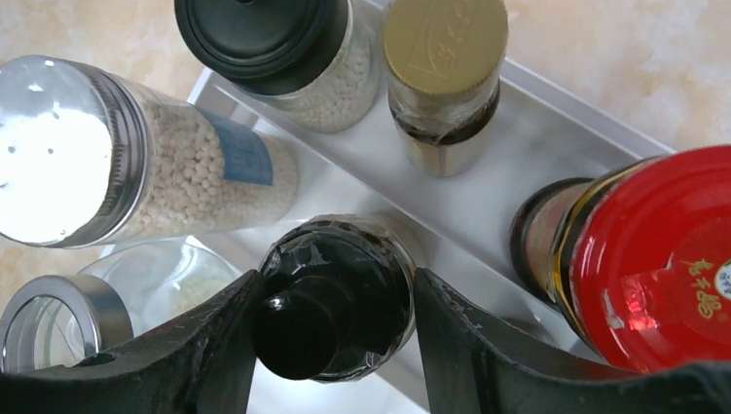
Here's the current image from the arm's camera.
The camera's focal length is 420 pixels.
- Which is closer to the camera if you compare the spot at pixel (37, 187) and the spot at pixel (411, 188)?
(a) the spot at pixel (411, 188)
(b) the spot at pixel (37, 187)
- (b)
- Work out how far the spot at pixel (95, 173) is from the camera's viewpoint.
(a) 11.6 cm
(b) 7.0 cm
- (a)
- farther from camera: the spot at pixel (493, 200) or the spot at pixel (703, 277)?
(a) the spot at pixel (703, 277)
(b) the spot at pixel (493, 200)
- (b)
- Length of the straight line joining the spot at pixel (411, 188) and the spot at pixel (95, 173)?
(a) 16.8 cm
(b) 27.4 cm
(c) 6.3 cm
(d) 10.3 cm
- (a)
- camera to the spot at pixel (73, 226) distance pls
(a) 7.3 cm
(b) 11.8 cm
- (b)
